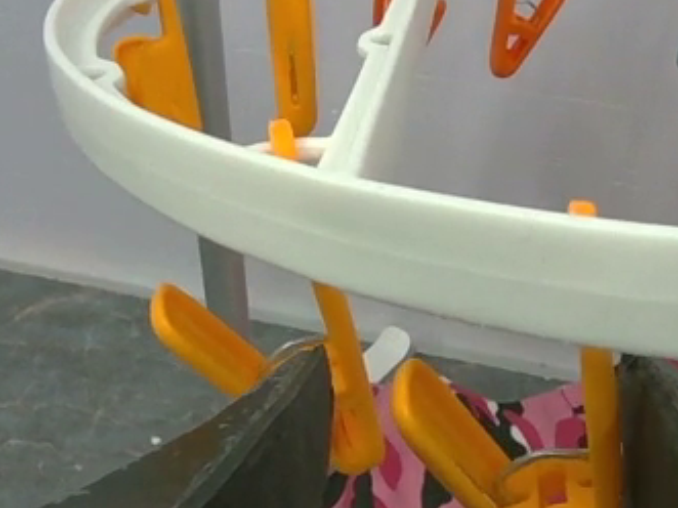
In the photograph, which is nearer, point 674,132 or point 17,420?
point 674,132

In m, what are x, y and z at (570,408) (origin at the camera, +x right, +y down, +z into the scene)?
(0.173, 0.115, 0.640)

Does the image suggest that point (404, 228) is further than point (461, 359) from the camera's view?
No

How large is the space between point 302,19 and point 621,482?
0.238m

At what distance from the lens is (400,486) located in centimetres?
57.8

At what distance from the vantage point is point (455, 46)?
625 mm

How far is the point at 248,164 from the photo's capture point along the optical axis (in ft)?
0.418

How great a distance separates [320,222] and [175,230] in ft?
2.323

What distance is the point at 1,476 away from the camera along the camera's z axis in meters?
0.672

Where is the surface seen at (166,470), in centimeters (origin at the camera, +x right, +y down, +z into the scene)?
(-1.8, 2.3, 9.6)

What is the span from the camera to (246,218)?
13.0 cm

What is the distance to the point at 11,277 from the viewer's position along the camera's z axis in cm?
86.8

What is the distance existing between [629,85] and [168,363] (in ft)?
1.410

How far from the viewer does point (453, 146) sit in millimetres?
671

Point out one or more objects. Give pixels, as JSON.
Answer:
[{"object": "orange clothespin", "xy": [541, 492]}]

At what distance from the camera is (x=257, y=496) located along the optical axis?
97 millimetres

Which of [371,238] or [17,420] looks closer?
[371,238]

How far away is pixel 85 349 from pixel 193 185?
2.218 ft
